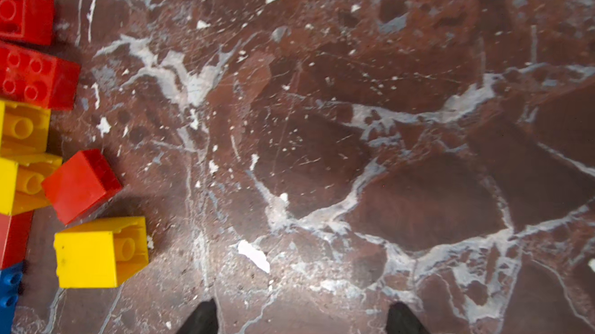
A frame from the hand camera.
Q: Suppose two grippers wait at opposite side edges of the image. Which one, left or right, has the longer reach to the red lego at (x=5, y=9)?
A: Right.
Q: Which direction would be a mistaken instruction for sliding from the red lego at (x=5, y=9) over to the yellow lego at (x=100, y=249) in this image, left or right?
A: Left.
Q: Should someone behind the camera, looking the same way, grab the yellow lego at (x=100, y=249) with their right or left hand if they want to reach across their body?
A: Right.
